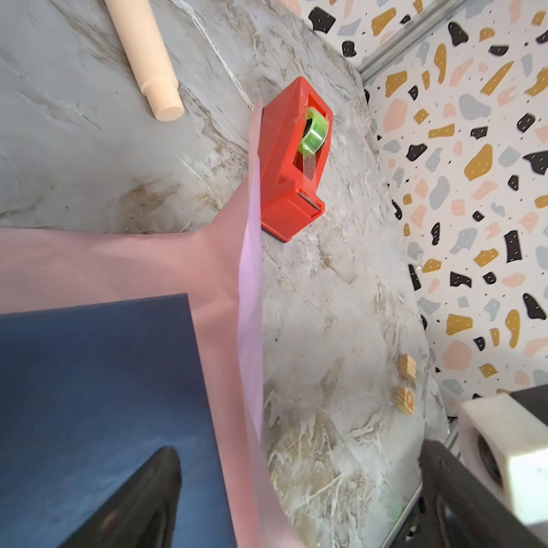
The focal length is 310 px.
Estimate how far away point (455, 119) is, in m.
0.604
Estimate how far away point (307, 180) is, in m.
0.300
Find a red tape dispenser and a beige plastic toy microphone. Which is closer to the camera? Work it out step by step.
Red tape dispenser: at (297, 117), depth ≈ 31.1 cm
Beige plastic toy microphone: at (144, 29), depth ≈ 24.1 cm
Compare the depths: 24.1 < 31.1
Closer: beige plastic toy microphone
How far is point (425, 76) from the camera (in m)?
0.629
